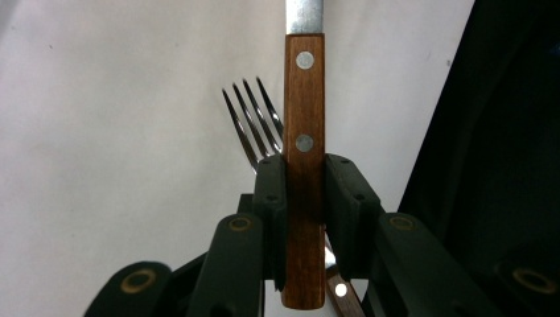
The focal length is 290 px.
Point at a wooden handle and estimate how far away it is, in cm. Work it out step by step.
Location: (304, 77)
Edge pixels: (287, 171), (322, 171)
Size in pixels = 322 - 287 = 35 px
Physical size ~ 1.1 cm
Distance from the camera = focal length * physical size / size in pixels = 290 * 1.1 / 35 = 9.1 cm
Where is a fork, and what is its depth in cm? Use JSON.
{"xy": [345, 300], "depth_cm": 14.8}
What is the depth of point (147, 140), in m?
0.146
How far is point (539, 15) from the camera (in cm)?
20.8
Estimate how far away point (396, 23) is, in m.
0.160
